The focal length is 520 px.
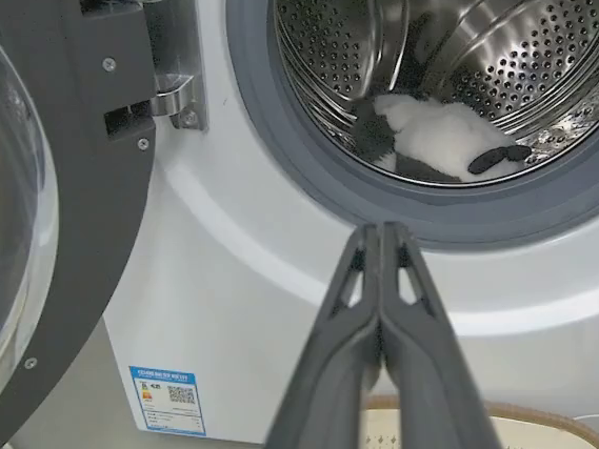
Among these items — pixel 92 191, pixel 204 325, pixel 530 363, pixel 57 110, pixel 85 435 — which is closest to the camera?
pixel 57 110

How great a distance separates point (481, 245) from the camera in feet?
1.37

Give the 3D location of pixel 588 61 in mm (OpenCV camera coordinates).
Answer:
(390, -222, 637)

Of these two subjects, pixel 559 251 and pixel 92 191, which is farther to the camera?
pixel 559 251

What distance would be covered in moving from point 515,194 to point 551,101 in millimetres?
308

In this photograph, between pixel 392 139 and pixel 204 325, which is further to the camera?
pixel 392 139

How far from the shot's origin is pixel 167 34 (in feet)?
1.19

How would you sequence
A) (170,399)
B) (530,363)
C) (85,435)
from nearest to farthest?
1. (530,363)
2. (170,399)
3. (85,435)

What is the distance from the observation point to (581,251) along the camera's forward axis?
1.312ft

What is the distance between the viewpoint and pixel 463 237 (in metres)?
0.42

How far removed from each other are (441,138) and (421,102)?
71mm

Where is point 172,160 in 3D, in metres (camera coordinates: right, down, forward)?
(-0.100, -0.051, 0.423)

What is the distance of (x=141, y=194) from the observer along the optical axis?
0.37m

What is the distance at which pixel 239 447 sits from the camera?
2.067 ft

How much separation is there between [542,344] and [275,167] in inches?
11.09

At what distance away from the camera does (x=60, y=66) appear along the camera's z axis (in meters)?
0.29

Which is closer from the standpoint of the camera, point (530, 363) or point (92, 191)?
point (92, 191)

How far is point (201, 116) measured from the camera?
1.307 ft

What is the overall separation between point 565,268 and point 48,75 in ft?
1.29

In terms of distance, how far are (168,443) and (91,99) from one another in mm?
466

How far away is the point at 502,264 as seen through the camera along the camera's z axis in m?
0.42

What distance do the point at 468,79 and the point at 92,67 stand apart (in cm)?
54.8

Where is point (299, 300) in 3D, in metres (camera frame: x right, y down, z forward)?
(0.000, 0.067, 0.464)
